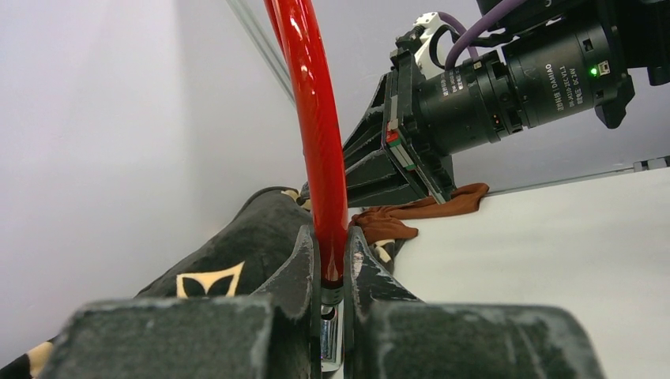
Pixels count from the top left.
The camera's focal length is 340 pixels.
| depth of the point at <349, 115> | 881 mm. |
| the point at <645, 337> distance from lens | 357 mm. |
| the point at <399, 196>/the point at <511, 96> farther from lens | The point at <399, 196>. |
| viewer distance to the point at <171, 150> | 682 mm. |
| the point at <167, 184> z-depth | 665 mm. |
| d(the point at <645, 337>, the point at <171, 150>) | 773 mm. |
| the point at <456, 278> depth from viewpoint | 574 mm. |
